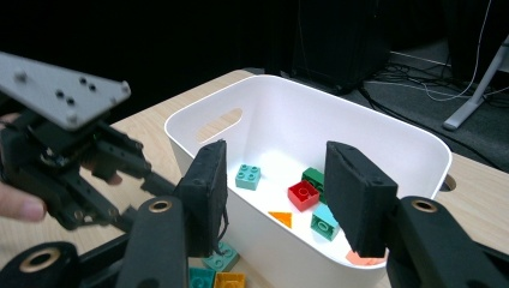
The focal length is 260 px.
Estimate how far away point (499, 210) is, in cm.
35.6
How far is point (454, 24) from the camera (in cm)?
179.8
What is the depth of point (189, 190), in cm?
7.0
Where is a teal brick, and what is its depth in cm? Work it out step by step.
Position in the image: (247, 177)
Edge pixels: (236, 174), (258, 179)
Size in pixels = √((258 − 236)² + (179 − 174)²) = 23 px
True size ≈ 3.5 cm
Distance from the camera = focal length × true size / size in pixels = 260 × 3.5 / 23 = 39.6 cm
